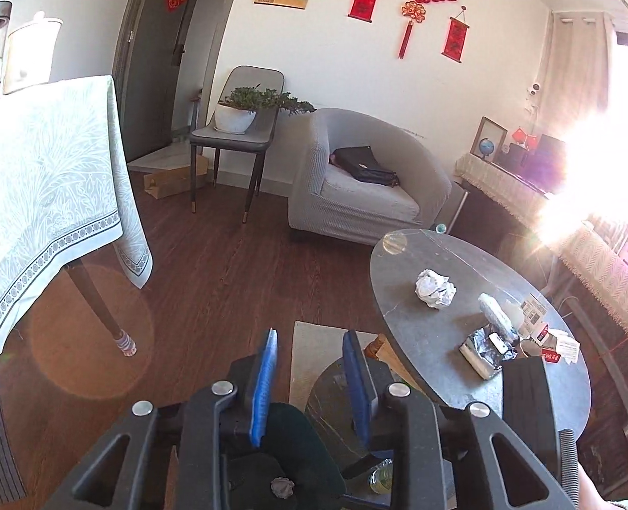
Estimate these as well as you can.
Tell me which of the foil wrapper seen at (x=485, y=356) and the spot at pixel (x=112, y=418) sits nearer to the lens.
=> the foil wrapper seen at (x=485, y=356)
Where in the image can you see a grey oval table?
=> (x=423, y=342)
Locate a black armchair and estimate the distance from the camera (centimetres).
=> no black armchair in view
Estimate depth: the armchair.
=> ~122.2 cm
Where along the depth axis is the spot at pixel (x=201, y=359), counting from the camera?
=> ~71.7 cm
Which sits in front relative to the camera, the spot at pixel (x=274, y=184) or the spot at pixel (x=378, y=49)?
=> the spot at pixel (x=378, y=49)
